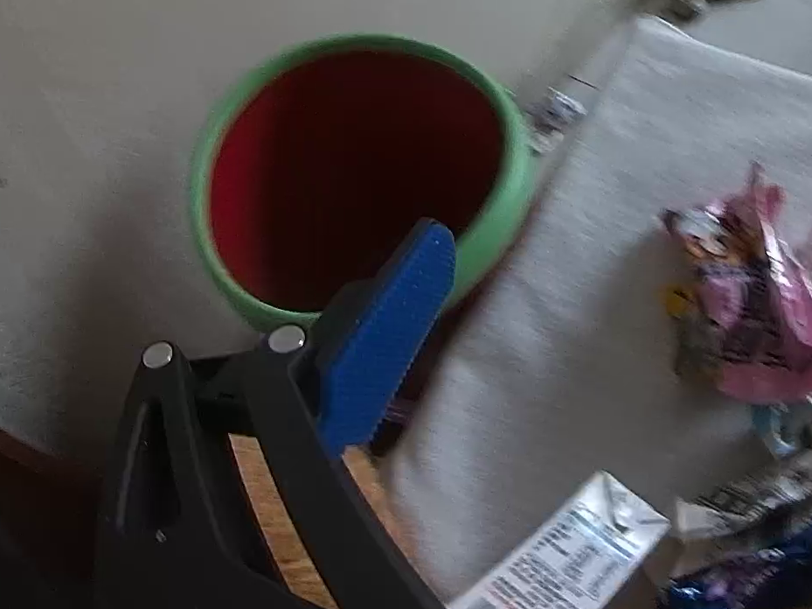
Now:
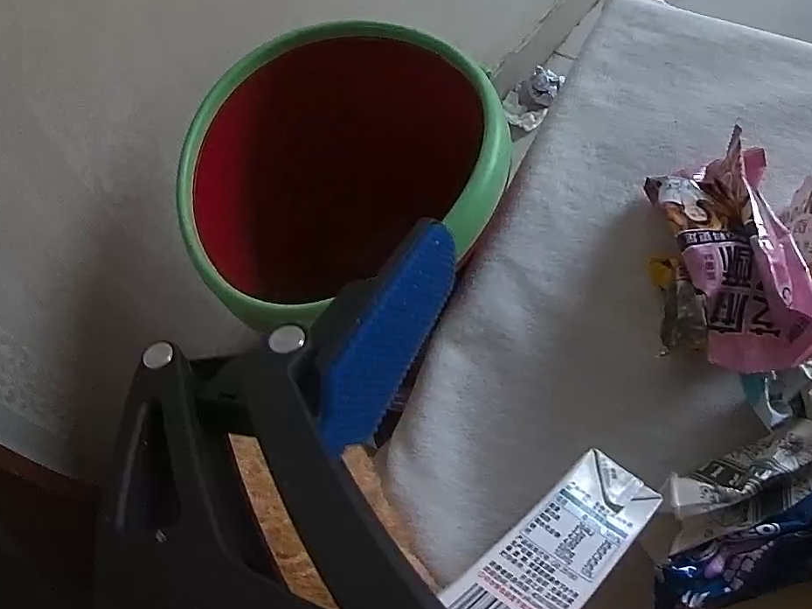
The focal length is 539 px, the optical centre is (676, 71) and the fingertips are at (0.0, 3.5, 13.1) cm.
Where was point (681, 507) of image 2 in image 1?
[686, 532]
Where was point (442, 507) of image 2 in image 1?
[446, 521]
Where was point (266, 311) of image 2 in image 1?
[274, 316]
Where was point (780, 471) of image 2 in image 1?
[784, 499]
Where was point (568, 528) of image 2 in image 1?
[576, 548]
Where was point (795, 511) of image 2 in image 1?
[798, 539]
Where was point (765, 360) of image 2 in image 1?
[775, 391]
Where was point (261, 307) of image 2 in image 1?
[270, 312]
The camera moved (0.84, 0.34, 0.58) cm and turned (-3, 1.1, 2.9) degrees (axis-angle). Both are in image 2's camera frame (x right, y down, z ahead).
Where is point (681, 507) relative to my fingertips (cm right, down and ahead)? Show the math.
Same point in image 1: (686, 532)
Lens distortion: too large to triangulate
Depth ≈ 16.9 cm
Right of the camera ≈ 0.2 cm
Down from the camera ≈ 18.1 cm
From the fingertips = (right, down, depth) − fingertips = (0.2, 18.1, 16.9) − (0.0, 3.5, 13.1) = (0.2, 14.6, 3.8) cm
Would the fingertips close on that exact spot? no
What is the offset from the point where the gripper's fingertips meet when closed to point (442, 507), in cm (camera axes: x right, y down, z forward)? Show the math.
Same point in image 1: (446, 521)
Lens distortion: too large to triangulate
Depth ≈ 16.9 cm
Right of the camera ≈ -10.8 cm
Down from the camera ≈ 20.1 cm
From the fingertips = (right, down, depth) − fingertips = (-10.8, 20.1, 16.9) − (0.0, 3.5, 13.1) = (-10.8, 16.6, 3.8) cm
Would the fingertips close on that exact spot? no
